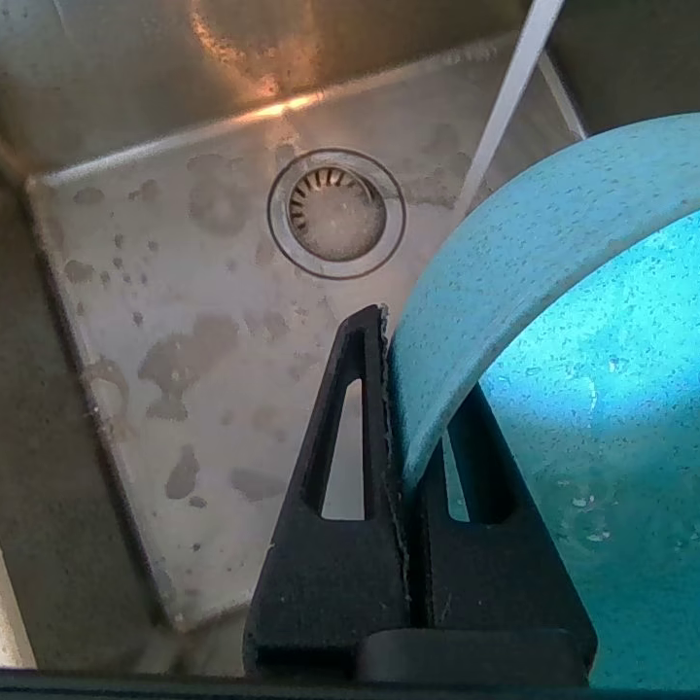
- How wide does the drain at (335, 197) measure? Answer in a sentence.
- The width of the drain at (335, 197) is 5 inches.
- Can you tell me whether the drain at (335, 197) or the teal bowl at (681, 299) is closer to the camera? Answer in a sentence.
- Of the drain at (335, 197) and the teal bowl at (681, 299), the camera is closer to the teal bowl.
